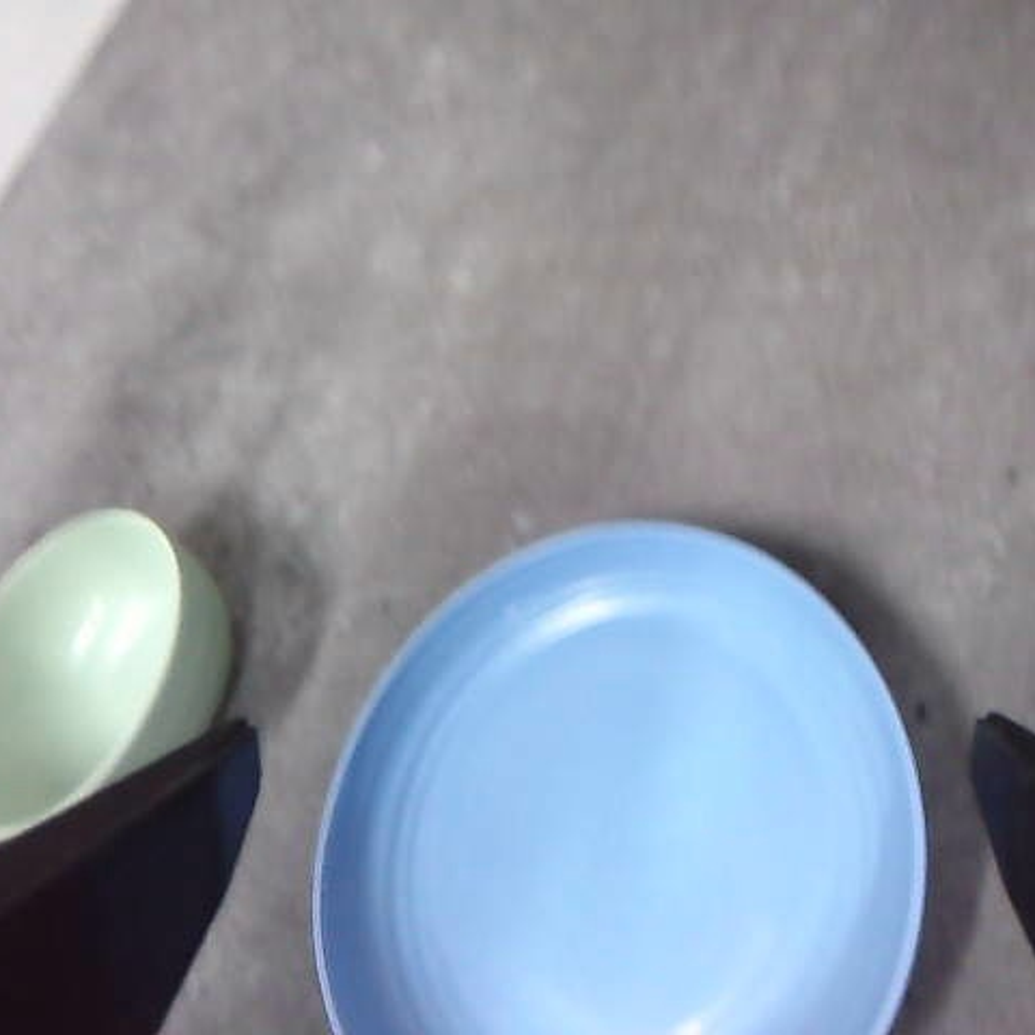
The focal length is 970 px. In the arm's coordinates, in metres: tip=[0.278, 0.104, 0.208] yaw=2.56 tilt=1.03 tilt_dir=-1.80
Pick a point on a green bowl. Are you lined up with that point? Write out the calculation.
Green bowl: at (80, 669)
Where the gripper would land, going straight down: (959, 957)
Gap right in the picture ≈ -0.377 m
Gap up in the picture ≈ 0.146 m
Picture right, in the arm's axes = (cos(yaw), sin(yaw)) = (cos(2.56), sin(2.56)) = (-0.836, 0.549)
Picture up, in the arm's axes = (-sin(yaw), cos(yaw)) = (-0.549, -0.836)
Move = gap right × picture right + gap up × picture up = -0.377 × (-0.836, 0.549) + 0.146 × (-0.549, -0.836) = (0.235, -0.329) m
New position = tip + move = (0.278, 0.104) + (0.235, -0.329) = (0.513, -0.225) m
Length of the move = √(0.235² + (-0.329)²) = 0.404 m
Lined up (within 0.02 m)? 0.404 ≥ 0.02, so no
